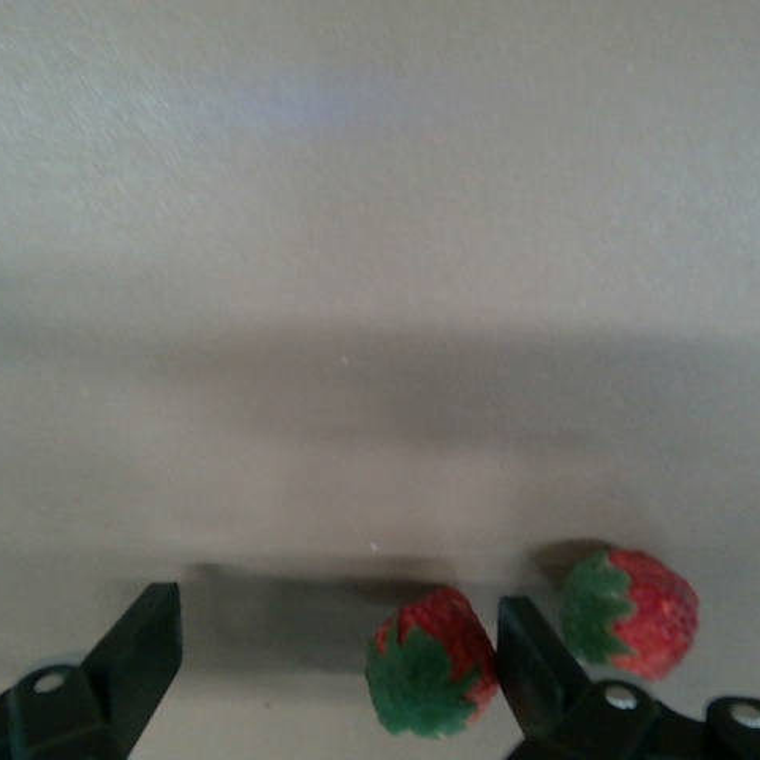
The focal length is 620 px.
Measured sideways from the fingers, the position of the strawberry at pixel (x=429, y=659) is 20 mm to the right.
